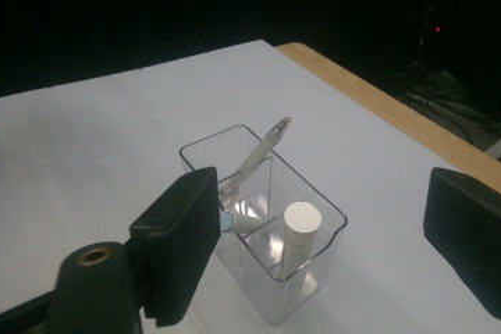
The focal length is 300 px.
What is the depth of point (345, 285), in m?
0.275
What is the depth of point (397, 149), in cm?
42.1
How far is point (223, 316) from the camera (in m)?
0.246
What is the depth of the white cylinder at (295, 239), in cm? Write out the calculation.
Physical size ≈ 2.1 cm
Endpoints: (285, 239), (314, 241)
Apparent size = √((314 - 285)² + (241 - 239)²) = 29 px
Distance = focal length × physical size / apparent size = 300 × 2.1 / 29 = 21.7 cm
